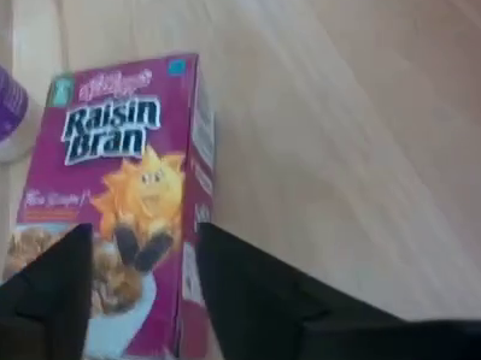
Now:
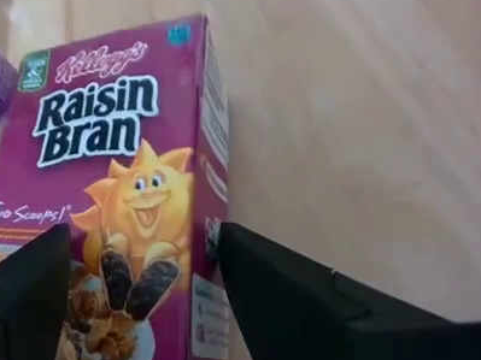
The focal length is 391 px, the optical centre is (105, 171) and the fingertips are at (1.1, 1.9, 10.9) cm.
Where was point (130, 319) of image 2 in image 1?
[138, 273]
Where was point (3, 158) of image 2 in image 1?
[37, 158]
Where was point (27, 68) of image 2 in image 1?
[55, 88]
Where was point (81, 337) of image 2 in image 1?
[102, 286]
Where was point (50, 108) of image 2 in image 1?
[74, 120]
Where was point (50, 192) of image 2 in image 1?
[75, 183]
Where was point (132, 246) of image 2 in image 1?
[139, 222]
